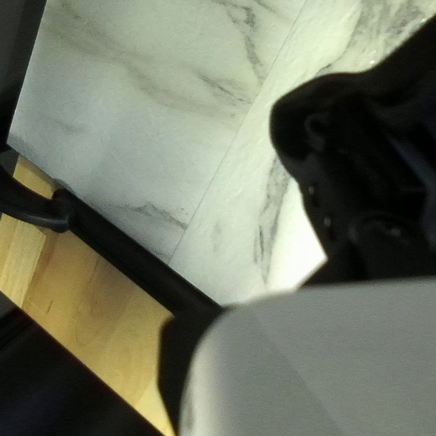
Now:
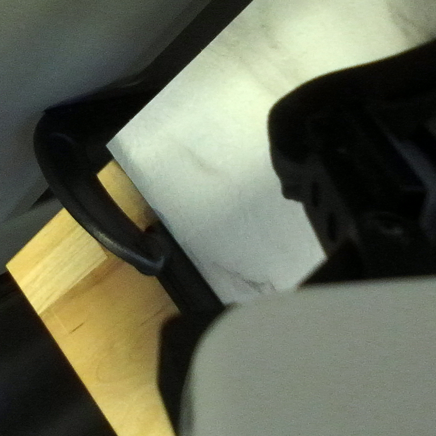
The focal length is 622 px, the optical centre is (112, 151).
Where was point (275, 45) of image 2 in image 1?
[77, 16]
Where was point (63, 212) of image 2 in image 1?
[4, 213]
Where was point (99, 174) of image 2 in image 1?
[13, 174]
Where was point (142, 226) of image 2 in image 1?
[50, 196]
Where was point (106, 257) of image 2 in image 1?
[45, 236]
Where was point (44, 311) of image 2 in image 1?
[23, 302]
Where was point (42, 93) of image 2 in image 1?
out of view
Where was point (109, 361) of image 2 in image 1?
[81, 324]
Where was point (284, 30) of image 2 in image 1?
[76, 2]
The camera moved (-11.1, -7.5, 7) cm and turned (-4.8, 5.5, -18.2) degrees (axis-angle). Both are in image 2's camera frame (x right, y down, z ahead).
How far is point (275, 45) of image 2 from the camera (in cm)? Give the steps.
Match in image 1: (77, 16)
Lens distortion: small
With the camera's turn undone = (77, 16) rotated by (4.8, -5.5, 18.2) degrees = (70, -54)
Shift in x = 70 - 275 = -205 px
Pixels from centre = 70 - 112 = -42 px
Depth = (focal length * move right - pixels from centre * move ahead) / shift = (622 * (-11.1) - (-42) * 7) / (-205) = (-6904.2 - (-294)) / (-205) = -6610.2 / (-205) = 32.2 cm
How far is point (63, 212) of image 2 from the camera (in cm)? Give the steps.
Match in image 1: (4, 213)
Lens distortion: small
With the camera's turn undone = (4, 213) rotated by (4.8, -5.5, 18.2) degrees = (-64, 115)
Shift in x = -64 - 63 = -127 px
Pixels from centre = -64 - 112 = -176 px
Depth = (focal length * move right - pixels from centre * move ahead) / shift = (622 * (-11.1) - (-176) * 7) / (-127) = (-6904.2 - (-1232)) / (-127) = -5672.2 / (-127) = 44.7 cm
